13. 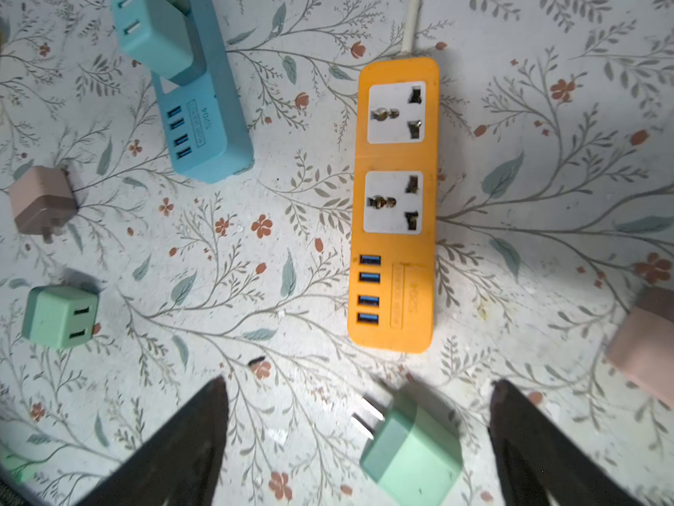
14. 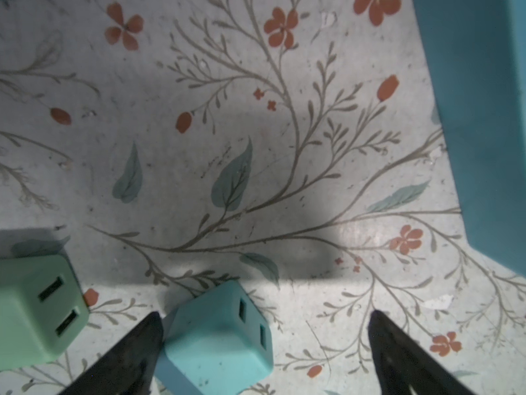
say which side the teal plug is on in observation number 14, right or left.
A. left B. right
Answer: A
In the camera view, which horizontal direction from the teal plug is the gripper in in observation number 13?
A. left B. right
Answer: B
